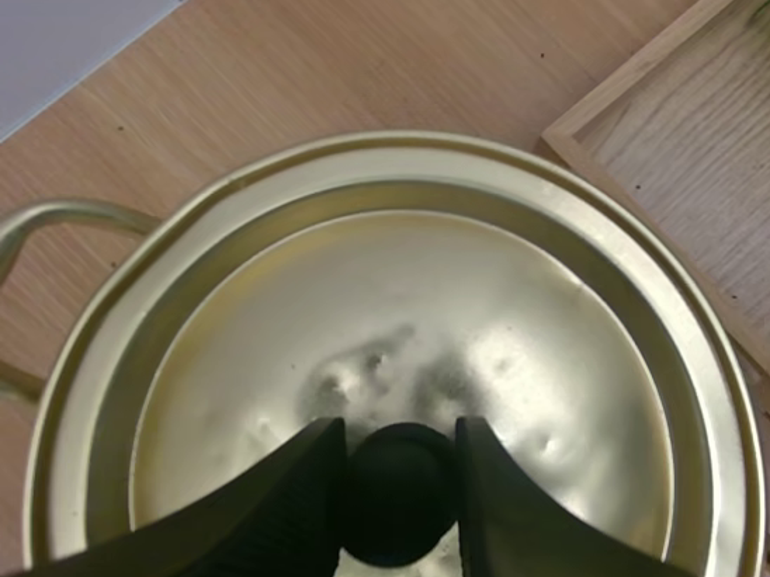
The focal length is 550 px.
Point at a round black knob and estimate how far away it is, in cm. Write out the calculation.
Pixel: (396, 500)
Edges: (400, 423), (400, 566)
Size in the image = 566 − 423 = 143 px
Physical size ≈ 2.9 cm
Distance from the camera = focal length × physical size ÷ size in the image = 550 × 2.9 ÷ 143 = 11.2 cm
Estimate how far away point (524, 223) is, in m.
0.14
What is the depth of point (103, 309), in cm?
13.1
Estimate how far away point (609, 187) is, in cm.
19.7
